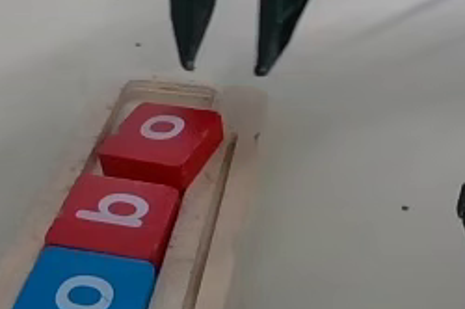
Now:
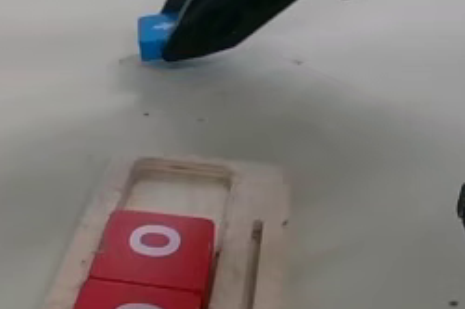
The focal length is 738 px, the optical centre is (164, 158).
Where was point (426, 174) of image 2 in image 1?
[400, 93]
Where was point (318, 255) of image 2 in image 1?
[288, 165]
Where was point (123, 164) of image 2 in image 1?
[114, 86]
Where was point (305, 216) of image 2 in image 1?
[280, 132]
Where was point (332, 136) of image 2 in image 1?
[313, 60]
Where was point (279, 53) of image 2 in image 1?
out of view
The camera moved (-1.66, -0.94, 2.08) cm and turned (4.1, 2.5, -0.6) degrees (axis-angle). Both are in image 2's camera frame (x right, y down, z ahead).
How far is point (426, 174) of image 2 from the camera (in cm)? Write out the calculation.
Same point in image 1: (400, 93)
Lens distortion: small
Without the rotation = (400, 93) rotated by (-4.1, -2.5, 0.6) degrees = (365, 149)
Disparity in x = 365 − 426 = -61 px
Pixels from centre = 365 − 164 = 201 px
Depth = (focal length × move right − pixels from centre × move ahead) / disparity = (738 × (-1.66) − 201 × 2.08) / (-61) = (-1225.08 − 418.08) / (-61) = -1643.16 / (-61) = 26.9 cm
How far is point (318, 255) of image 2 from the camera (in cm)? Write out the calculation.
Same point in image 1: (288, 165)
Lens distortion: small
Without the rotation = (288, 165) rotated by (-4.1, -2.5, 0.6) degrees = (255, 219)
Disparity in x = 255 − 318 = -63 px
Pixels from centre = 255 − 164 = 91 px
Depth = (focal length × move right − pixels from centre × move ahead) / disparity = (738 × (-1.66) − 91 × 2.08) / (-63) = (-1225.08 − 189.28) / (-63) = -1414.36 / (-63) = 22.5 cm
